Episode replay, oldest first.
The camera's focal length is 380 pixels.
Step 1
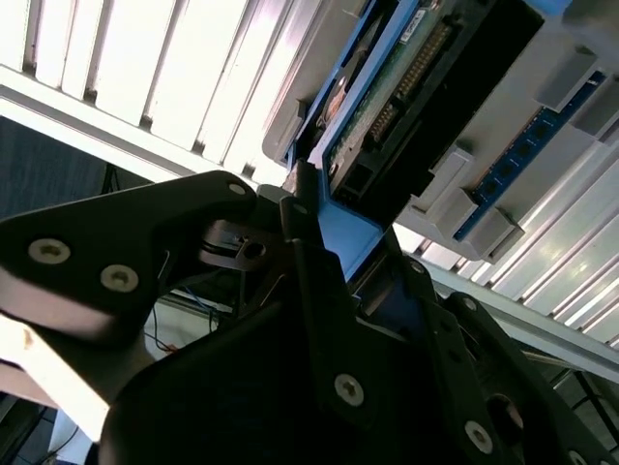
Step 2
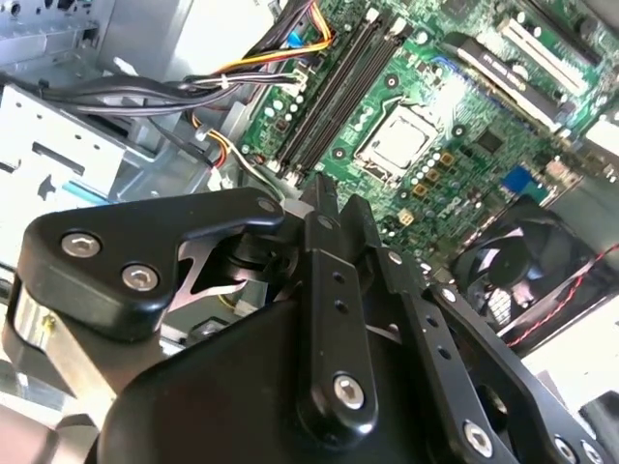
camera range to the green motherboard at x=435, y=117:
13 inches.
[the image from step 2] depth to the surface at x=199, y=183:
11 inches.
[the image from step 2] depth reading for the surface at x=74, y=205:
8 inches.
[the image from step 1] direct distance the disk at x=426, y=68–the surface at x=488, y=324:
3 inches.
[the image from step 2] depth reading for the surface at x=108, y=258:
3 inches.
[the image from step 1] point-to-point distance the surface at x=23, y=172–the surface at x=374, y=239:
52 inches.
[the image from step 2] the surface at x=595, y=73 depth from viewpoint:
12 inches.
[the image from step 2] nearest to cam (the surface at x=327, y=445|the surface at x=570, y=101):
The surface at x=327, y=445.
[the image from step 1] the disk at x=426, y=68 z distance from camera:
4 inches.
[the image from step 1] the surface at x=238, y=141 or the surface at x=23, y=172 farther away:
The surface at x=23, y=172.
